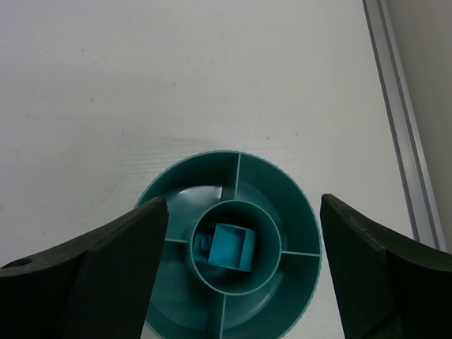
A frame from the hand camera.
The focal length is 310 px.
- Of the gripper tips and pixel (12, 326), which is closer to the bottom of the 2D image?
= pixel (12, 326)
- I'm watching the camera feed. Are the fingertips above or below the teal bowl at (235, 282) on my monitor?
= above
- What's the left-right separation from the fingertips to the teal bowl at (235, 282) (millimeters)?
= 9 left
